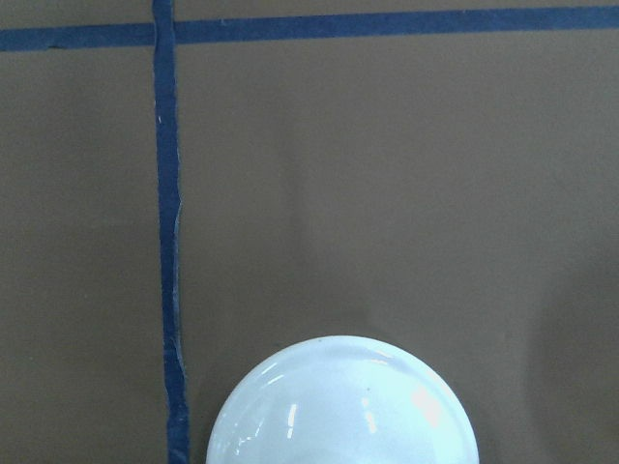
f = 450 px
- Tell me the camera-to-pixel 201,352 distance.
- I'd say 18.8 centimeters.
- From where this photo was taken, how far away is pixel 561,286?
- It's roughly 18.8 centimeters from the lens.
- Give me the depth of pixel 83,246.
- Around 18.9 centimeters.
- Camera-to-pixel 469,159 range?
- It's about 18.8 centimeters away.
